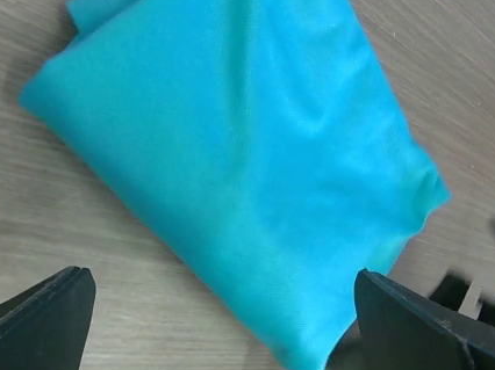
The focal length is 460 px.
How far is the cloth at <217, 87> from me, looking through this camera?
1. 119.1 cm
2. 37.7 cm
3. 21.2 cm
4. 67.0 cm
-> 3
